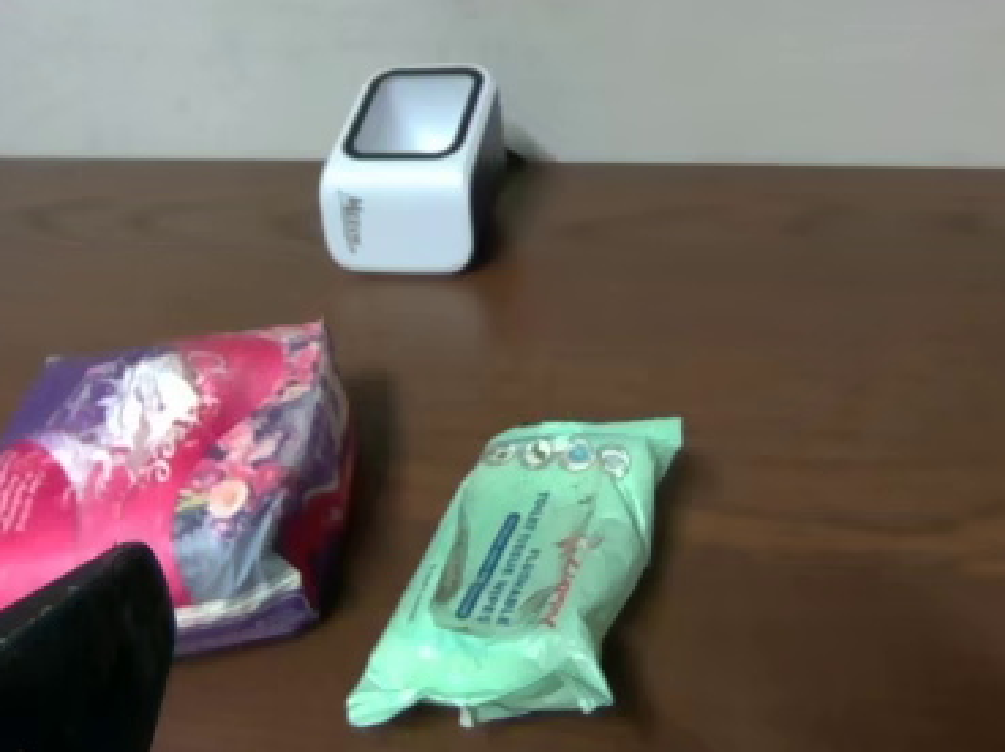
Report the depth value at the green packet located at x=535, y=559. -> 11.0 in
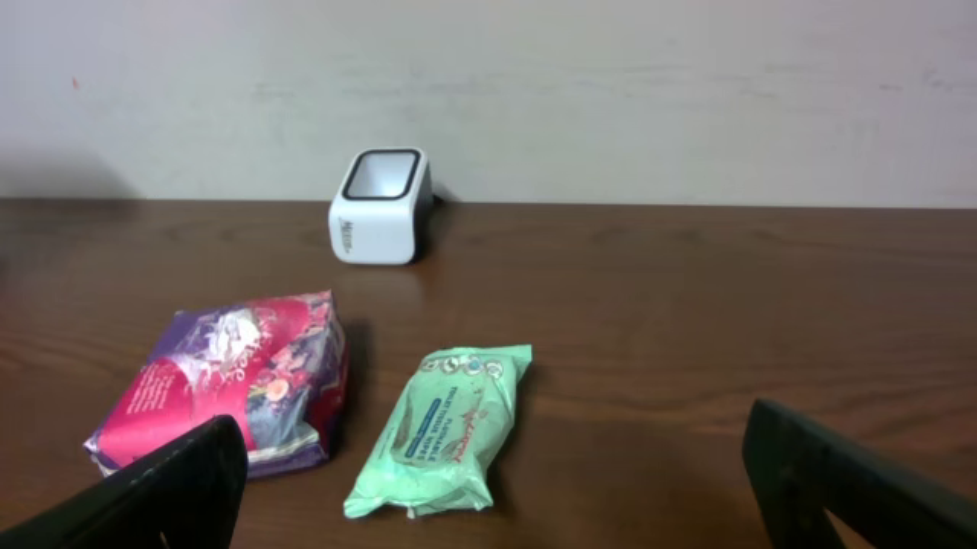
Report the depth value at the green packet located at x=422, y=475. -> 10.0 in
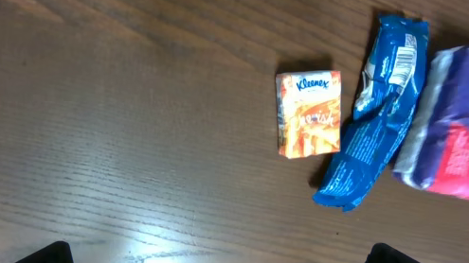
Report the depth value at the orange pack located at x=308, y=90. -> 10.2 in
